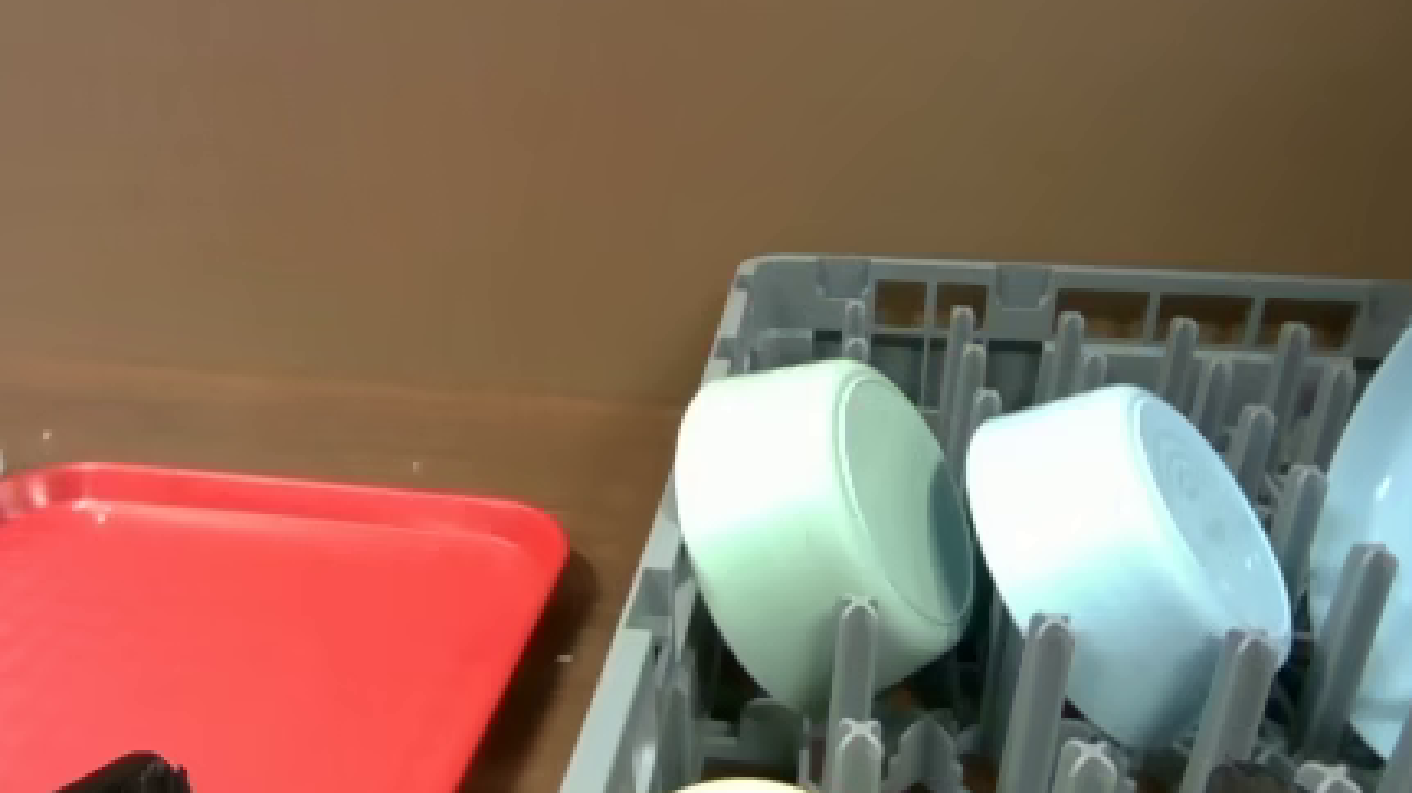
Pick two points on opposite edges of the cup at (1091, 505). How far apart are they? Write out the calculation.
Physical span ≈ 9.4 cm
Edges: (1020, 410), (1213, 667)
Span in pixels = √((1213 − 1020)² + (667 − 410)²) = 321 px
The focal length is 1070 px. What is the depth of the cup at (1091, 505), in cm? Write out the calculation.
Depth = focal length × physical span / span in pixels = 1070 × 9.4 / 321 = 31.3 cm
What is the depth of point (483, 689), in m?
0.385
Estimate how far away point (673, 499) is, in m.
0.332
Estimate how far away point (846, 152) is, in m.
0.574
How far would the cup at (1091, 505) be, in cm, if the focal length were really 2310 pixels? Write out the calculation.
Depth = focal length × physical span / span in pixels = 2310 × 9.4 / 321 = 67.6 cm
